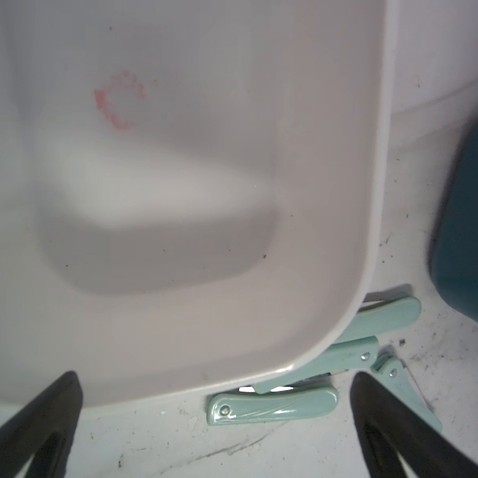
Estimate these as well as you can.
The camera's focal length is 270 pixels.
Please find the distance between the white tub near (115, 170) and the gripper's fingertips. Measure in centimetres. Reply in plain English.
The gap between the jaw tips and the white tub near (115, 170) is about 10.9 centimeters.
